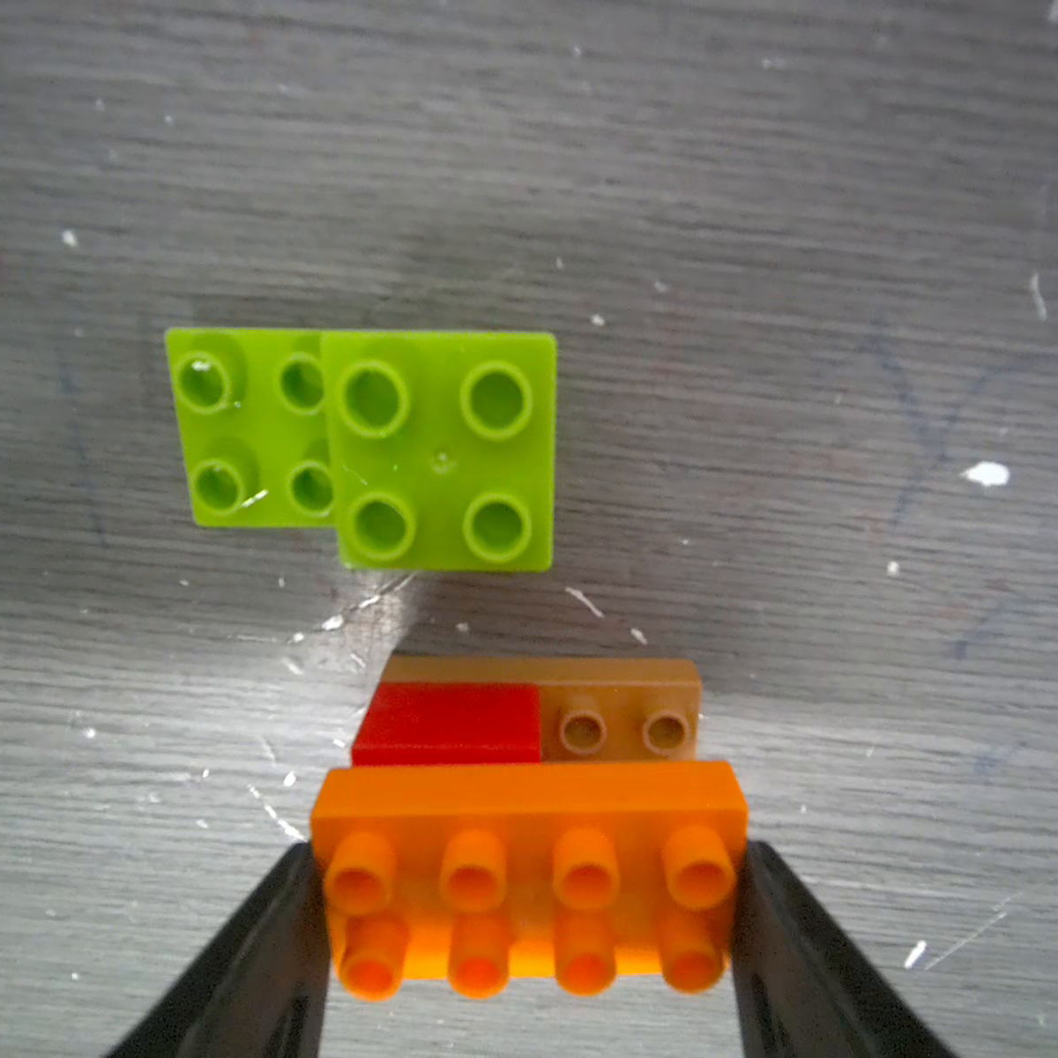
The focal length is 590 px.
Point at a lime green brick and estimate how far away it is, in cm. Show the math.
Pixel: (440, 406)
Opposite edges: (330, 450), (554, 452)
Apparent span = √((554 - 330)² + (452 - 450)²) = 224 px
Actual span ≈ 3.0 cm
Depth = focal length × actual span / apparent span = 590 × 3.0 / 224 = 7.9 cm
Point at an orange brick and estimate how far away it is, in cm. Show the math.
Pixel: (498, 872)
Opposite edges: (325, 884), (735, 876)
Apparent span = √((735 - 325)² + (884 - 876)²) = 410 px
Actual span ≈ 5.5 cm
Depth = focal length × actual span / apparent span = 590 × 5.5 / 410 = 7.9 cm
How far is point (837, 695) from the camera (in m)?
0.122
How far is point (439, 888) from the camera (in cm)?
7.9
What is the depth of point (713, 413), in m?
0.106
